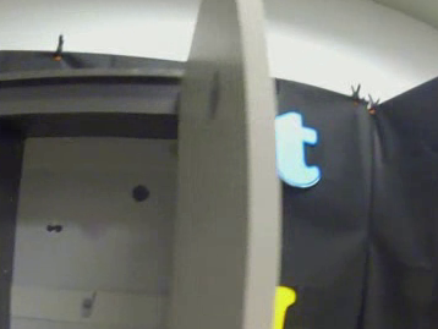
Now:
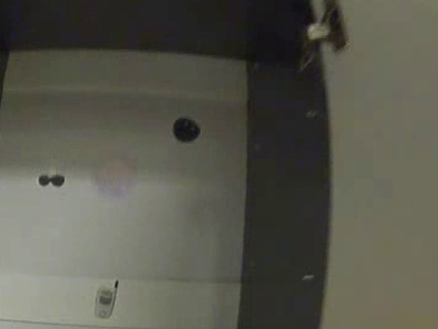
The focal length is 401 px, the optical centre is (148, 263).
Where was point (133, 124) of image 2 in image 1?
[107, 190]
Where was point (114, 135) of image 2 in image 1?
[94, 198]
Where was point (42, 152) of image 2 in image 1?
[48, 209]
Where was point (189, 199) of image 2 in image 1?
[141, 240]
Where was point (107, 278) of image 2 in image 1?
[88, 291]
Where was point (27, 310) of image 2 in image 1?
[38, 310]
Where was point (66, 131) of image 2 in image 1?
[64, 195]
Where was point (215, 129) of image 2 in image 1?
[160, 192]
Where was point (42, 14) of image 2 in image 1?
[41, 124]
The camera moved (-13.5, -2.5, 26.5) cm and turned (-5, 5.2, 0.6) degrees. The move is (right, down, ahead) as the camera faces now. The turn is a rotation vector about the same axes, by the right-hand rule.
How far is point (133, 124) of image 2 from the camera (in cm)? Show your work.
In image 1: (107, 190)
Lens distortion: too large to triangulate
Depth by eye ≈ 48.5 cm
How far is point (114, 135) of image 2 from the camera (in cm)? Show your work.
In image 1: (94, 198)
Lens distortion: too large to triangulate
Depth by eye ≈ 48.5 cm
